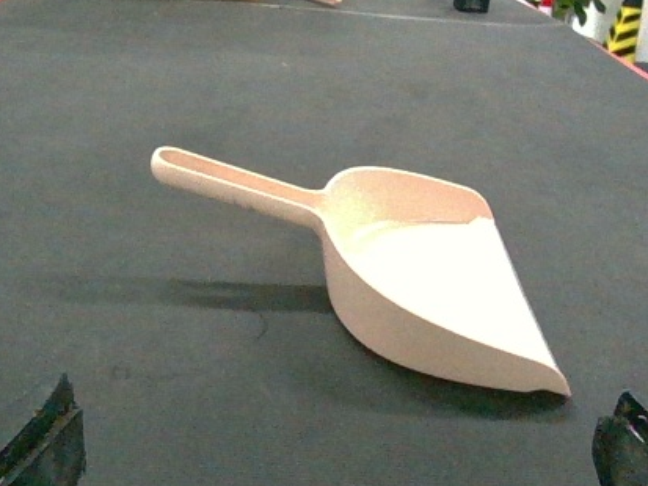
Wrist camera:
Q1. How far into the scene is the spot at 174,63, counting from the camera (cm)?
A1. About 101.6 cm.

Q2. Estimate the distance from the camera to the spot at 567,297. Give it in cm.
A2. About 51.8 cm.

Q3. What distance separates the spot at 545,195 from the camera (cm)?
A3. About 69.1 cm.

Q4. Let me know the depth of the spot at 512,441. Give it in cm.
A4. About 38.1 cm.

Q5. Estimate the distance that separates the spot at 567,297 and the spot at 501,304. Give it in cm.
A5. About 6.6 cm.

